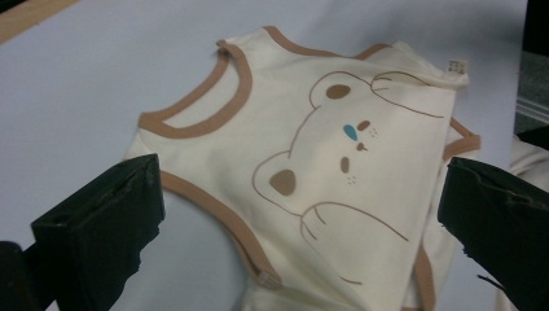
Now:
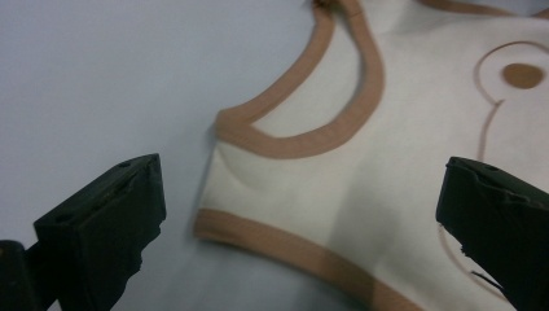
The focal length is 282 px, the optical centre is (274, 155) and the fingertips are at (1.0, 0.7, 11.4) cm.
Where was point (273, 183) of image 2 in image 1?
[167, 150]
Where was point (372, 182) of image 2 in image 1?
[225, 150]
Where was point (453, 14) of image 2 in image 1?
[304, 56]
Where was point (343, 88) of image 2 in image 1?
[223, 101]
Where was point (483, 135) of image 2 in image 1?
[301, 125]
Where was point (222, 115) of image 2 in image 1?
[143, 115]
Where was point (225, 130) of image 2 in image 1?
[145, 123]
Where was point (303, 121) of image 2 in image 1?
[193, 119]
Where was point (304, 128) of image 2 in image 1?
[192, 123]
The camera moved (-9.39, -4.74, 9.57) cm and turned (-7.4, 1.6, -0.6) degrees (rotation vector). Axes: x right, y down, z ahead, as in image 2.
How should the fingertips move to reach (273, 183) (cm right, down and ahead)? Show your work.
Same point in image 1: (167, 150)
Lens distortion: small
Corrected for the turn = (167, 150) rotated by (7.4, -1.6, 0.6) degrees = (157, 112)
Shift in x = 157 - 273 = -116 px
Pixels from centre = 157 - 274 = -117 px
Depth = (focal length * move right - pixels from centre * move ahead) / shift = (282 * (-9.39) - (-117) * 9.57) / (-116) = (-2647.98 - (-1119.69)) / (-116) = -1528.29 / (-116) = 13.2 cm
Right of the camera = (x - centre x) * depth / focal length = (273 - 274) * 13.2 / 282 = 0.0 cm
Down from the camera = (y - centre y) * depth / focal length = (183 - 155) * 13.2 / 282 = 1.3 cm
From the fingertips = (right, down, depth) - fingertips = (0.0, 1.3, 13.2) - (1.0, 0.7, 11.4) = (-1.0, 0.6, 1.8) cm
Between the fingers? no
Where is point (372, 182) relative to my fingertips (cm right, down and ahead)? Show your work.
Same point in image 1: (225, 150)
Lens distortion: small
Corrected for the turn = (225, 150) rotated by (7.4, -1.6, 0.6) degrees = (217, 113)
Shift in x = 217 - 372 = -155 px
Pixels from centre = 217 - 274 = -57 px
Depth = (focal length * move right - pixels from centre * move ahead) / shift = (282 * (-9.39) - (-57) * 9.57) / (-155) = (-2647.98 - (-545.49)) / (-155) = -2102.49 / (-155) = 13.6 cm
Right of the camera = (x - centre x) * depth / focal length = (372 - 274) * 13.6 / 282 = 4.7 cm
Down from the camera = (y - centre y) * depth / focal length = (182 - 155) * 13.6 / 282 = 1.3 cm
From the fingertips = (right, down, depth) - fingertips = (4.7, 1.3, 13.6) - (1.0, 0.7, 11.4) = (3.7, 0.6, 2.2) cm
Between the fingers? no
